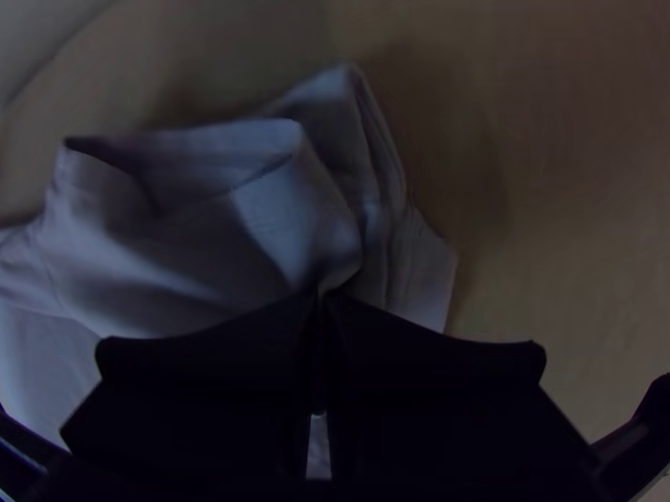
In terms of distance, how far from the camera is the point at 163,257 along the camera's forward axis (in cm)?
11.7

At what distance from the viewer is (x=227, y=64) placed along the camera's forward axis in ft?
0.45

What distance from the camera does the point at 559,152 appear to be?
0.349 feet

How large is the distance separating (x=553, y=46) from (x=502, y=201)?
8.4 cm

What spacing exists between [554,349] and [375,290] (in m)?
0.09

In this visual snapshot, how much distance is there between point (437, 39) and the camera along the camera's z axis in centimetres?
11.4

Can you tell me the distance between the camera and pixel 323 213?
0.11 m

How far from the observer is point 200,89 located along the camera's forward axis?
0.14m

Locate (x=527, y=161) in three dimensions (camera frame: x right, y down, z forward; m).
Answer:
(0.079, -0.034, 0.110)

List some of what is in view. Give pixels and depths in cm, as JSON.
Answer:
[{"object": "shirt", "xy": [182, 252], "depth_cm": 11.9}]

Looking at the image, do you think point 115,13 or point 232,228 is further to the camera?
point 115,13

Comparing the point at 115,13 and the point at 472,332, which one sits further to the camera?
the point at 115,13

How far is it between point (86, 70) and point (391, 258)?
266 millimetres

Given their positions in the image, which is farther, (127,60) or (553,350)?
(127,60)

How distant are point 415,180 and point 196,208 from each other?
0.09 m

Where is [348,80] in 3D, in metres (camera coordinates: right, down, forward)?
(0.005, -0.061, 0.103)

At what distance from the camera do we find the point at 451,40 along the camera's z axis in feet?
0.37

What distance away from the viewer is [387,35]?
11.8cm
